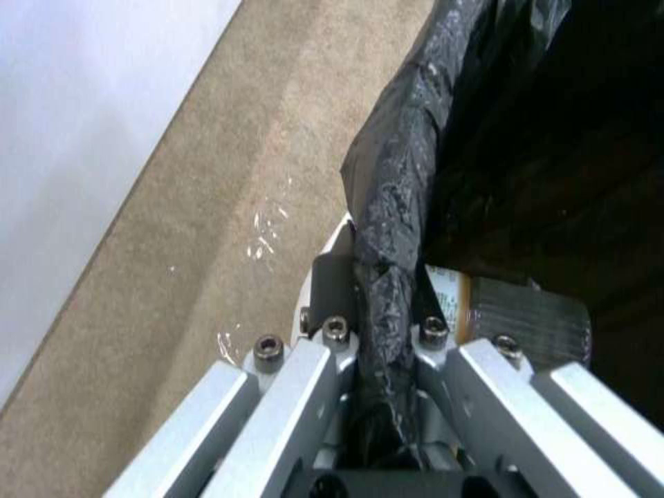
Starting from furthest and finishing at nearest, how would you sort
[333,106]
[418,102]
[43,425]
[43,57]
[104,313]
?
[333,106], [104,313], [43,425], [43,57], [418,102]

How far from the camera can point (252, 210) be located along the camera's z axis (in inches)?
21.02

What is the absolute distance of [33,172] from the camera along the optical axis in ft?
1.033

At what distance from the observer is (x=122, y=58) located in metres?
0.382

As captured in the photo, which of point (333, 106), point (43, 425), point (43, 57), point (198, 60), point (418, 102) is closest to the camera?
point (418, 102)

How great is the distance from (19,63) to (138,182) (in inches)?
9.70

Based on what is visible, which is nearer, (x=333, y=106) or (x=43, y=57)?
(x=43, y=57)

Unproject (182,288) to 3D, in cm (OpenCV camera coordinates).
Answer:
(-20.7, 4.1, 47.0)

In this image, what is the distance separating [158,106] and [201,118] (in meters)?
0.088

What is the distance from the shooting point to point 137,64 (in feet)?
1.352

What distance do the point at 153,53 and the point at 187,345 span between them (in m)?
0.289

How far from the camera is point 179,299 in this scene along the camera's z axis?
0.464m

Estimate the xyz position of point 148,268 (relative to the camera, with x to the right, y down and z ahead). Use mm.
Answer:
(-254, 20, 469)

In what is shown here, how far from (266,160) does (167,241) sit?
0.186 m

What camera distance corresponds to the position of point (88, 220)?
422 millimetres

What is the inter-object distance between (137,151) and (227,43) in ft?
0.862

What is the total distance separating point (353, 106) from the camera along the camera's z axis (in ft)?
2.173

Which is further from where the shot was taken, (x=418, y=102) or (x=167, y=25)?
(x=167, y=25)

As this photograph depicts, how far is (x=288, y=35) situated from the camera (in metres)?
0.690

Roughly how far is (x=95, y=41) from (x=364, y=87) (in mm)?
476

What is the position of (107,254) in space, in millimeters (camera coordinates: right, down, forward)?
(-309, 5, 464)

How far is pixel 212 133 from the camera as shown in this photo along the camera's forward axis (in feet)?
1.861

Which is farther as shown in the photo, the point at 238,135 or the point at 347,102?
the point at 347,102
